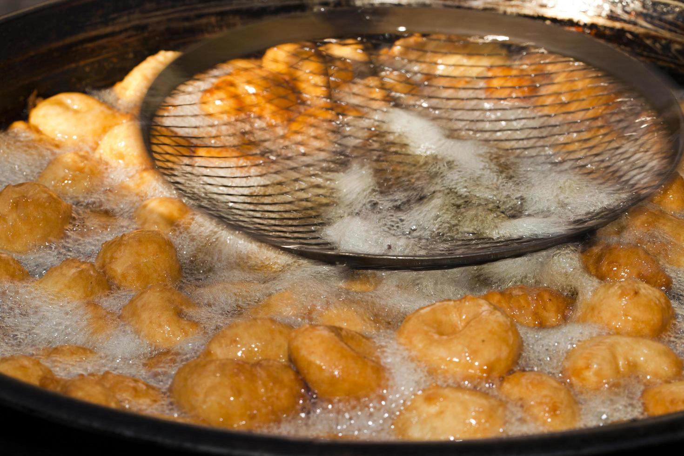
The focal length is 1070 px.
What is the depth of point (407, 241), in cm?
66.9
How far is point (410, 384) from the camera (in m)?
0.531
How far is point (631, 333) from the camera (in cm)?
57.4
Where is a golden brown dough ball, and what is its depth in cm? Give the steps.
Position in the image: (237, 392)
Edge pixels: (170, 388), (303, 395)
Size in the image = sqrt((303 - 170)^2 + (395 - 388)^2) = 133 px
True size ≈ 6.3 cm
Depth = focal length * true size / size in the image = 1070 * 6.3 / 133 = 50.7 cm
